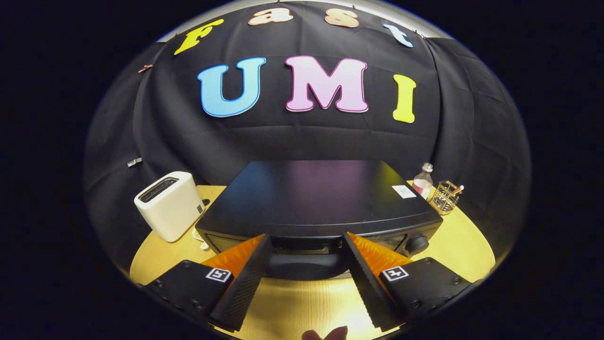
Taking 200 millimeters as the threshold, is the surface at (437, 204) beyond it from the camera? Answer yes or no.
yes

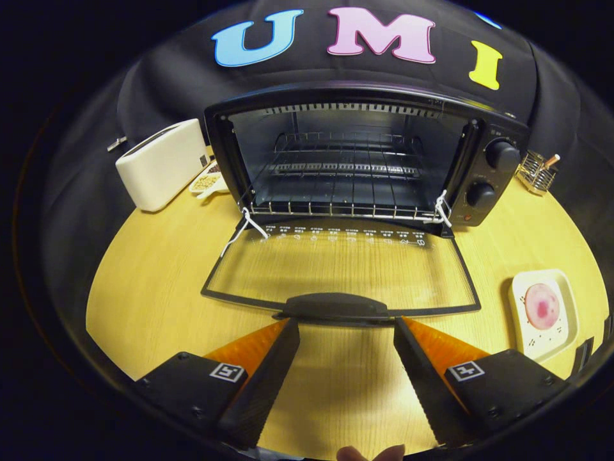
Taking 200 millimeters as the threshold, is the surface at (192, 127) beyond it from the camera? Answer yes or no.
yes

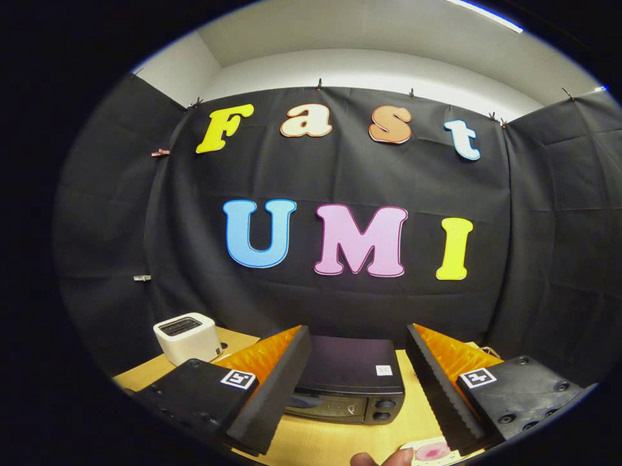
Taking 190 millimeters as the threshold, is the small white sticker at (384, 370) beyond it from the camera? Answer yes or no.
yes

